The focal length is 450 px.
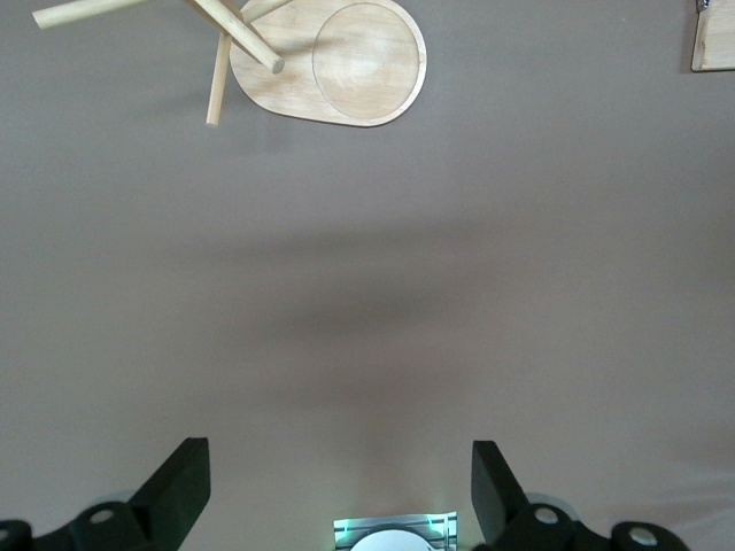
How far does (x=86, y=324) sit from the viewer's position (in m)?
0.579

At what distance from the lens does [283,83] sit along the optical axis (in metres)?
0.497

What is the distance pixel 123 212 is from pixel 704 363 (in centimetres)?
80.7

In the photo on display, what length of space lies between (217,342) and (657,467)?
0.686 metres

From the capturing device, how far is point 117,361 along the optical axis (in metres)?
0.596

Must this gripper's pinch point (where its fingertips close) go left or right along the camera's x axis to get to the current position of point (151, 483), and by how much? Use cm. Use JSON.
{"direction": "left", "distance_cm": 4.9}

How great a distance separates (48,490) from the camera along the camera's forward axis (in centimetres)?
65.7

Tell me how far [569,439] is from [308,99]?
0.596m

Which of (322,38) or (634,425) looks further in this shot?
(634,425)

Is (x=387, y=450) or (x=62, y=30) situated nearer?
(x=62, y=30)

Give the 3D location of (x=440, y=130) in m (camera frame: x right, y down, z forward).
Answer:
(0.081, -0.176, 0.521)

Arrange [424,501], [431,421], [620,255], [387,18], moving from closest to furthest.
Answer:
[387,18] < [620,255] < [431,421] < [424,501]

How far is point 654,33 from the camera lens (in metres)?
0.496

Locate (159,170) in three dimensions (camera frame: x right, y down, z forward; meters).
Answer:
(-0.251, -0.130, 0.523)

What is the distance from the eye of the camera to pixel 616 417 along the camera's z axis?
65.2cm

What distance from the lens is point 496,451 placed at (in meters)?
0.139

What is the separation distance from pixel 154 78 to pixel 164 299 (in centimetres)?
26.3

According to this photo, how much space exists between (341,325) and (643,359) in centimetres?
42.9

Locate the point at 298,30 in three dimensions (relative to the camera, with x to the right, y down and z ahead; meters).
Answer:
(-0.080, -0.272, 0.480)

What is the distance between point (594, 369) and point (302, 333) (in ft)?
1.350

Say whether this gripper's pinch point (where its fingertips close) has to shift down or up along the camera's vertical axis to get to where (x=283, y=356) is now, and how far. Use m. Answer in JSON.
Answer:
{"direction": "down", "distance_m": 0.041}

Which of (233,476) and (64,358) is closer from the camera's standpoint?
(64,358)

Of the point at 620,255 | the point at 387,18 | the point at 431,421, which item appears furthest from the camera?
the point at 431,421

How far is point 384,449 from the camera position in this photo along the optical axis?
655mm

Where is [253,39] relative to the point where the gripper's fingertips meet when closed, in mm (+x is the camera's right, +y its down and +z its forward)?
(-57, -200, 89)

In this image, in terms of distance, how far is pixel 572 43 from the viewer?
0.496m

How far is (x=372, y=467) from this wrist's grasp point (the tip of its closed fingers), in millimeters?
546
